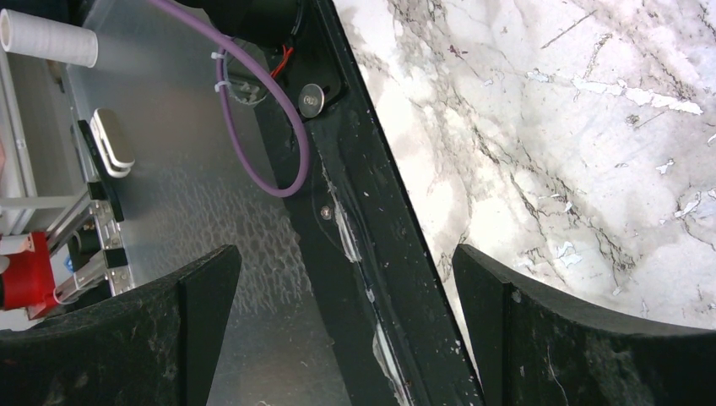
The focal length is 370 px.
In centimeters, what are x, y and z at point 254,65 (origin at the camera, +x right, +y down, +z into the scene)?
(-8.4, -11.1, 29.0)

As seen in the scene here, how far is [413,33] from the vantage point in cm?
27.2

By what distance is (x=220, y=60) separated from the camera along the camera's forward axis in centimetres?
39.7

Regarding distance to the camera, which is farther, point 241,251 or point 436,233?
point 241,251

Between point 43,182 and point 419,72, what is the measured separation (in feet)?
7.502

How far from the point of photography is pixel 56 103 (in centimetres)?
214.7

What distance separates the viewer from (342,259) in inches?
12.75

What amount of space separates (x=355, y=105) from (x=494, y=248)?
15.9 cm

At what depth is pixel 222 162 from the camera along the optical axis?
1.360ft

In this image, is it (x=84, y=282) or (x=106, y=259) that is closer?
(x=106, y=259)

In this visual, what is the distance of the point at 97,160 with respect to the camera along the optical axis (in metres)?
0.537

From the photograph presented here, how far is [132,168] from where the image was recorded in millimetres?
542

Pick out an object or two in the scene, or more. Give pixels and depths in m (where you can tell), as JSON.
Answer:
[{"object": "metal plate", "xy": [194, 211], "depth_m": 0.455}, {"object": "purple cable", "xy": [289, 109]}]

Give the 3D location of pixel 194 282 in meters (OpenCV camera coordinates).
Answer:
(-0.049, 0.023, 0.108)

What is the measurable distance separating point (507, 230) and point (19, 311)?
3.207 feet

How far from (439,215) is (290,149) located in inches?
6.33

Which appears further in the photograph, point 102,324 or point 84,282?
point 84,282

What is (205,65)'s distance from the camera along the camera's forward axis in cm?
41.9
